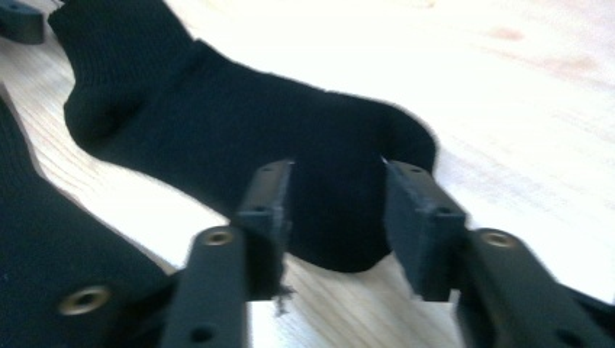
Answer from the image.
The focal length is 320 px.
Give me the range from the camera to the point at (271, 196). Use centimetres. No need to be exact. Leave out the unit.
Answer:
8
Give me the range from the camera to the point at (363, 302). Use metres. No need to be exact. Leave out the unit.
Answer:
0.12
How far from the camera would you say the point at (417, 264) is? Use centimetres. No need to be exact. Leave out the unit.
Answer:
8
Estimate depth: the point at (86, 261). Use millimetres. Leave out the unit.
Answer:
122
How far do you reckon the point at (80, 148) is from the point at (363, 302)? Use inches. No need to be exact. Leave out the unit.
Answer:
7
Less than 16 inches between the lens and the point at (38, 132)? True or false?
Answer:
true
